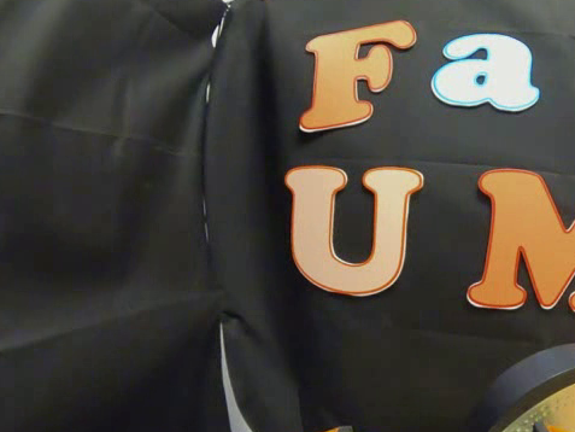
The depth at pixel (504, 360) is 666 mm.
The photo places pixel (207, 229) at a depth of 1063 mm.
Measured from the camera, the farther of pixel (240, 115) and pixel (426, 176) is pixel (240, 115).
Measured from the camera, pixel (341, 33) is 921 mm away.
The camera is separated from pixel (151, 350) by 794 mm.
The depth at pixel (307, 389) is 982 mm.
